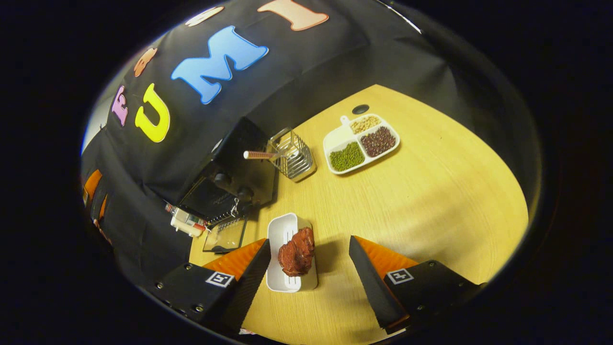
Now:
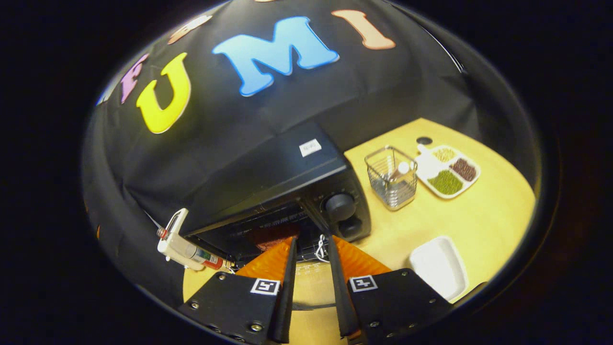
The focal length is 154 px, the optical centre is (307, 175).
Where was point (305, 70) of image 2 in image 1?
[242, 71]
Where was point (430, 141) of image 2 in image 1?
[367, 109]
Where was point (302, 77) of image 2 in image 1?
[242, 77]
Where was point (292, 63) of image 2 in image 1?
[230, 69]
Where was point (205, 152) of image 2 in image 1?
[194, 147]
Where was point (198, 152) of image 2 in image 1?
[190, 148]
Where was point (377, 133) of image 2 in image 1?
[321, 108]
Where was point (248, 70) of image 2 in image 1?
[201, 84]
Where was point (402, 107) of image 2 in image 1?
[346, 77]
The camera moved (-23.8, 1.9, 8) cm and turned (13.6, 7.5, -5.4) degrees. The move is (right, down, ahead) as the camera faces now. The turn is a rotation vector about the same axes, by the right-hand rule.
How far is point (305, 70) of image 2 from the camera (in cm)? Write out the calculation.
In image 1: (242, 71)
Lens distortion: too large to triangulate
Depth by eye ≈ 35.4 cm
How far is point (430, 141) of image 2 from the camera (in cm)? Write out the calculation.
In image 1: (367, 109)
Lens distortion: too large to triangulate
Depth by eye ≈ 33.3 cm
